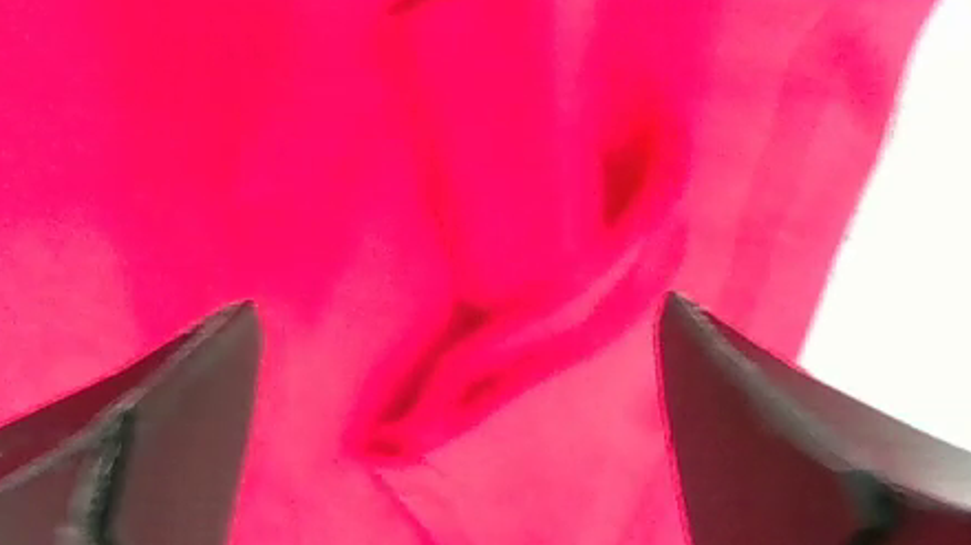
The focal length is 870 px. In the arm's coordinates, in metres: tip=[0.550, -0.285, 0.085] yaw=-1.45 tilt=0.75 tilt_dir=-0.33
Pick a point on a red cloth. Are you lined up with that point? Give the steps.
Red cloth: at (102, 76)
Going straight down, the gripper lands at: (363, 242)
Offset right in the picture ≈ -0.052 m
Offset up in the picture ≈ 0.041 m
Picture right, in the arm's axes = (cos(yaw), sin(yaw)) = (cos(-1.45), sin(-1.45)) = (0.121, -0.993)
Picture up, in the arm's axes = (-sin(yaw), cos(yaw)) = (0.993, 0.121)
Move = offset right × picture right + offset up × picture up = -0.052 × (0.121, -0.993) + 0.041 × (0.993, 0.121) = (0.034, 0.057) m
Target = tip + move = (0.550, -0.285) + (0.034, 0.057) = (0.584, -0.228) m
Length of the move = √(0.034² + 0.057²) = 0.066 m
Lined up (within 0.02 m)? 0.066 ≥ 0.02, so no
